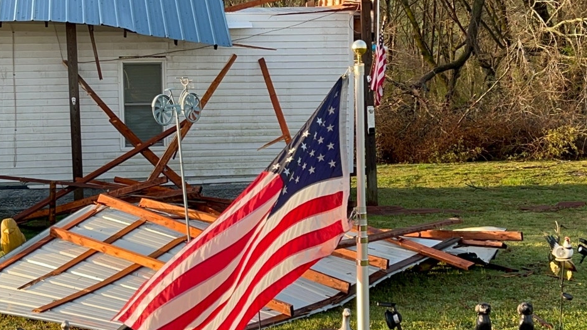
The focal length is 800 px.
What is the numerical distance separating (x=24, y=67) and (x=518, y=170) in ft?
37.4

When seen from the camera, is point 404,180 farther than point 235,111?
Yes

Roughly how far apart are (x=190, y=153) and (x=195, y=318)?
8965 mm

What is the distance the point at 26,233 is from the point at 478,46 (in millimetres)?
17313

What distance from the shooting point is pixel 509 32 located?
24.6 meters

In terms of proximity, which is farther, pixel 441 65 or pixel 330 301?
pixel 441 65

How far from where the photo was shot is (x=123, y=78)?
13252mm

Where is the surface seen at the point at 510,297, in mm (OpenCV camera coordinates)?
(2137, 1308, 7975)

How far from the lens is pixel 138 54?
13.2 metres

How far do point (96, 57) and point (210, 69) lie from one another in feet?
6.37

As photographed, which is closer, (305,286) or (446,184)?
(305,286)

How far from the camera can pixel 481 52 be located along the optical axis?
25979mm

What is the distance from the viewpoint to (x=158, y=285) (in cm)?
468

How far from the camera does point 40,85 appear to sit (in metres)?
12.9

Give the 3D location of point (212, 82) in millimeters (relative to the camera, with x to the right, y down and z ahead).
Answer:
(-1308, -1333, 12971)

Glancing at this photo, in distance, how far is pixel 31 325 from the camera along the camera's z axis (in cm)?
724

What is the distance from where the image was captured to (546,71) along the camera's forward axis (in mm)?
20845

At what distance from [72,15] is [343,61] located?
4544 millimetres

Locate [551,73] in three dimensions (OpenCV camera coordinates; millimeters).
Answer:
(6602, -2345, 20723)

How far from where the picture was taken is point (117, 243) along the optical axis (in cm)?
864

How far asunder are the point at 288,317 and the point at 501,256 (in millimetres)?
3856

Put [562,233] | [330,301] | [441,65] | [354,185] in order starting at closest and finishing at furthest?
[330,301] → [562,233] → [354,185] → [441,65]

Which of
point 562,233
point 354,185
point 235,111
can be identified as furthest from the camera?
point 354,185
